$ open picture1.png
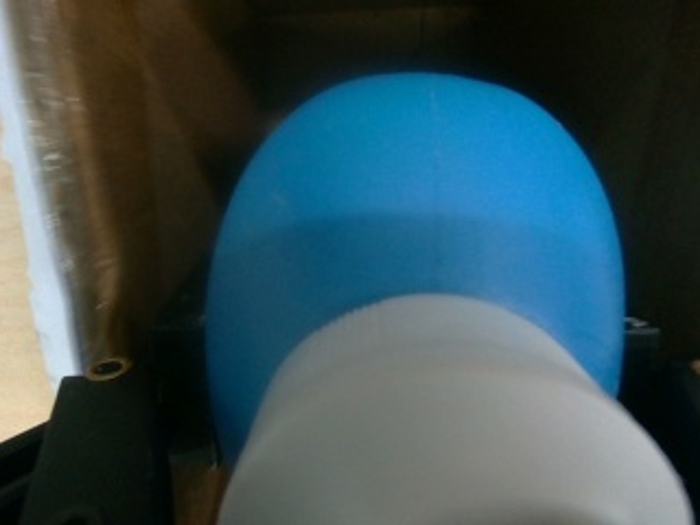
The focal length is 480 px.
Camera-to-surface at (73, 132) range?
About 0.063 m
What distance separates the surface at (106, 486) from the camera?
About 0.062 m
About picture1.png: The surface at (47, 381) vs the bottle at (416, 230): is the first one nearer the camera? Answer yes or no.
No
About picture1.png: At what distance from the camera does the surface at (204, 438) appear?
About 0.095 m
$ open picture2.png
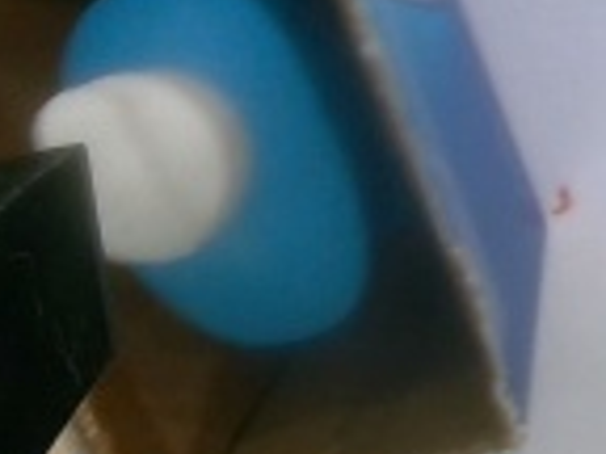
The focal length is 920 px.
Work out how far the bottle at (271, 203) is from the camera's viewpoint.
About 0.177 m
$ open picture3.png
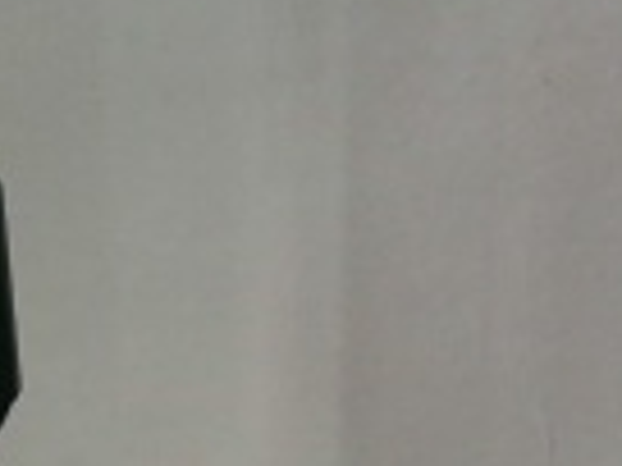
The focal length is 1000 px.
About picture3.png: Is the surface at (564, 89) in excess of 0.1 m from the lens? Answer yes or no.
Yes
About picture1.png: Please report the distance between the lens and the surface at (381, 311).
About 0.075 m
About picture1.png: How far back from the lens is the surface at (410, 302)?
About 0.077 m
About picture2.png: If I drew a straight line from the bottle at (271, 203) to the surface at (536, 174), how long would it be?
About 0.183 m
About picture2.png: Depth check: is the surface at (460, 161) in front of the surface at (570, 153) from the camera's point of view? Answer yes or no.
Yes
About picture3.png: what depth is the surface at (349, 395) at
About 0.215 m
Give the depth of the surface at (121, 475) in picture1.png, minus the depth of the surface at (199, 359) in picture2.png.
-0.208 m
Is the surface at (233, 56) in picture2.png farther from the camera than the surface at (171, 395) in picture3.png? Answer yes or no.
No
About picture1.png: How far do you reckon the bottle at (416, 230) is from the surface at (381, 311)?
About 0.015 m
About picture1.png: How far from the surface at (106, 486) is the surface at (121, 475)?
About 0.002 m
